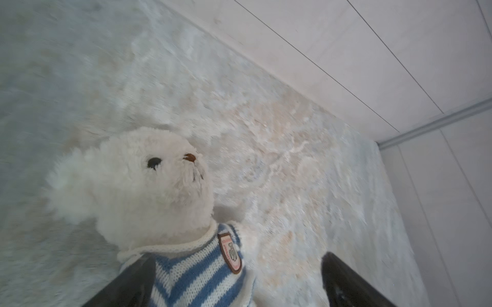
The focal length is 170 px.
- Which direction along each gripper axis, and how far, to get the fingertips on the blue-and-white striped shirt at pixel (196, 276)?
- left: 3.4 cm; down: 6.4 cm; forward: 3.3 cm
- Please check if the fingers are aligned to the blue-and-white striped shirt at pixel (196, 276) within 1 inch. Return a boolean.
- false
